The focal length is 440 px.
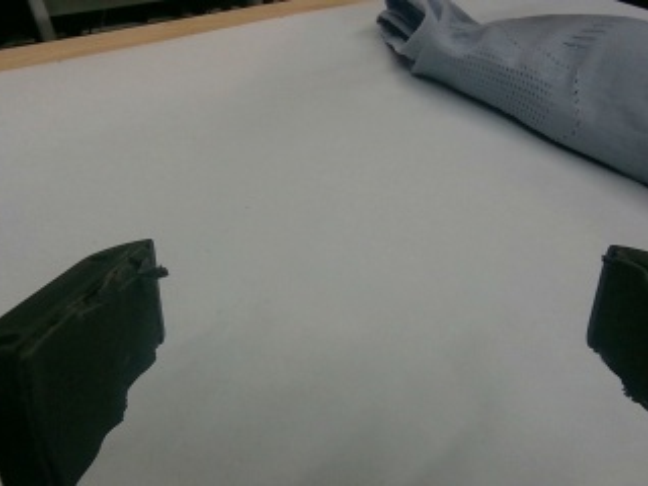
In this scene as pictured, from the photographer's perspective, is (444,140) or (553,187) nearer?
(553,187)

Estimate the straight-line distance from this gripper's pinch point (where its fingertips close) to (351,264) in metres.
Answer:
0.09

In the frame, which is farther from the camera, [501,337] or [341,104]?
[341,104]

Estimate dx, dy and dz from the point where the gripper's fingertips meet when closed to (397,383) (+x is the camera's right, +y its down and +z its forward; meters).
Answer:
(0.015, 0.044, 0.048)

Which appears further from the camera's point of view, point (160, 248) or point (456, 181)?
point (456, 181)

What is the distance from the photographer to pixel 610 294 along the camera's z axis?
0.265 ft

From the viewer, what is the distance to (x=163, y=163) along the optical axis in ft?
0.82

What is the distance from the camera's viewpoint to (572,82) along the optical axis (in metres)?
0.28

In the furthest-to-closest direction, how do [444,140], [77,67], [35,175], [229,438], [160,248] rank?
1. [77,67]
2. [444,140]
3. [35,175]
4. [160,248]
5. [229,438]

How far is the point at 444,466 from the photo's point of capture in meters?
0.14

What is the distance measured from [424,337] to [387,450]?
48 mm

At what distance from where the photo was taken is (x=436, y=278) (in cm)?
19.9

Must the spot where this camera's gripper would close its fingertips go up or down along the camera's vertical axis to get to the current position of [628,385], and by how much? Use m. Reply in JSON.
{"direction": "down", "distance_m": 0.019}

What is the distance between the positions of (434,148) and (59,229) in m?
0.21

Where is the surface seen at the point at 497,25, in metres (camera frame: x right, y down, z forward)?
(0.126, -0.159, 0.316)

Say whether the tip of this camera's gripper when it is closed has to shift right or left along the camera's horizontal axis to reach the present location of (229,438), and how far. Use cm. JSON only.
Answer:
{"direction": "left", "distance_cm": 4.3}

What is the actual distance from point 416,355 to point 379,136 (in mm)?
159

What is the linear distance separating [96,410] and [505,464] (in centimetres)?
12.8

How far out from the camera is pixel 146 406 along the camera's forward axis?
0.496 ft

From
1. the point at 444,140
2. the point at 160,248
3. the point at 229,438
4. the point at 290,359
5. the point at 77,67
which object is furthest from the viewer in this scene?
the point at 77,67

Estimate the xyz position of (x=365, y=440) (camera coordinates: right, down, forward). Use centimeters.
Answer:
(1.4, 6.6, 14.6)

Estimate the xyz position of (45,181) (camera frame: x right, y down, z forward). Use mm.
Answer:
(-147, -33, 234)

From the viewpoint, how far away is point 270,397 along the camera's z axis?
0.15 m

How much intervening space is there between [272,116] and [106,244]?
0.14m

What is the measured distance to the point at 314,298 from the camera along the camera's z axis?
18.8 centimetres

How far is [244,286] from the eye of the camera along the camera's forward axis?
191 mm

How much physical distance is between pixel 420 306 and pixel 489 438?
5.7 centimetres
